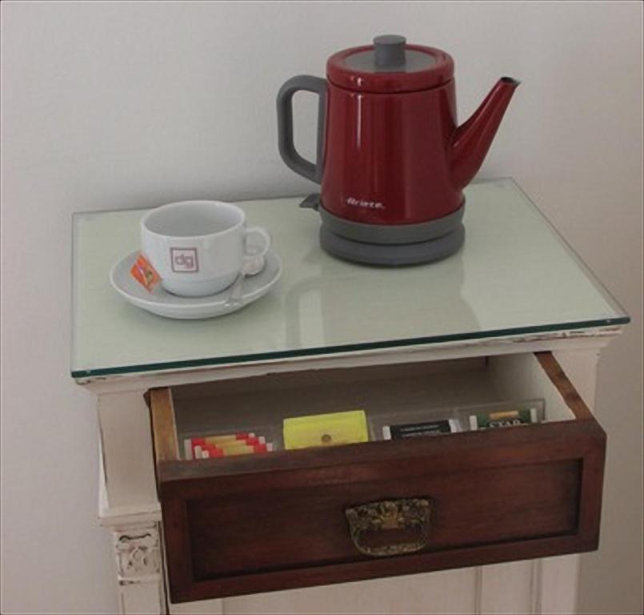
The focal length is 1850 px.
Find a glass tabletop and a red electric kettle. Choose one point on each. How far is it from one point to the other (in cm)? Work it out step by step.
Glass tabletop: at (343, 291), depth: about 168.6 cm
Red electric kettle: at (390, 150), depth: about 167.3 cm
Gap in the image plane: about 13.4 cm
Depth gap = 168.6 - 167.3 = 1.3 cm
Distance = sqrt(gap in the image plane^2 + depth gap^2) = sqrt(13.4^2 + 1.3^2) = 13.5 cm
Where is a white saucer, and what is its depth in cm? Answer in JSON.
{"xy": [193, 304], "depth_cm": 162.6}
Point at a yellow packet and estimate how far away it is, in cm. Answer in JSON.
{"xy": [326, 429], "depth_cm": 157.9}
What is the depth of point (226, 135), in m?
1.867
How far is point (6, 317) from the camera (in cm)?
191.0
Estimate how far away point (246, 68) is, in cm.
183.8
